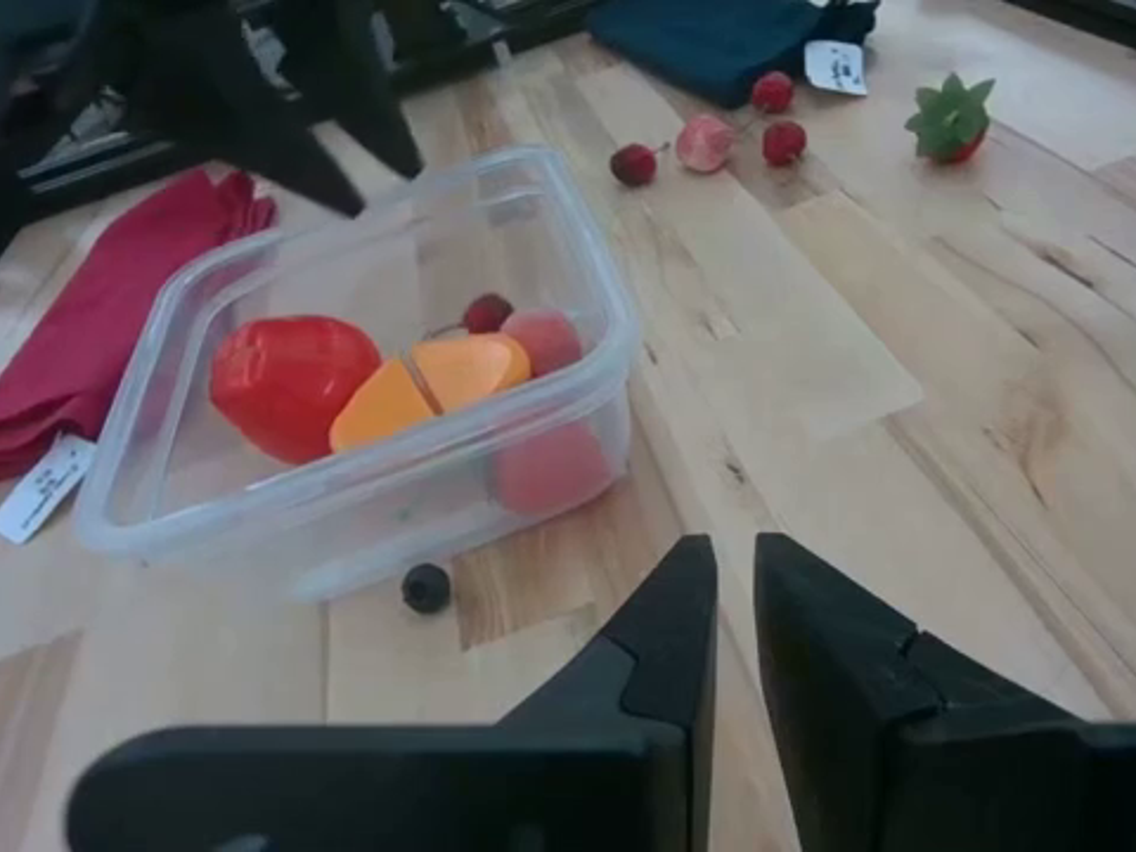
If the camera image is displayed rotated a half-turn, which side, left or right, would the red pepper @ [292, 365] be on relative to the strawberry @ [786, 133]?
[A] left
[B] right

B

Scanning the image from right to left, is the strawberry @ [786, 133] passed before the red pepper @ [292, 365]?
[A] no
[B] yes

B

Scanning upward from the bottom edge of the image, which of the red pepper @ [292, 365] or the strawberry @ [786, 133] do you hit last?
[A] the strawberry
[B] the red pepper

A

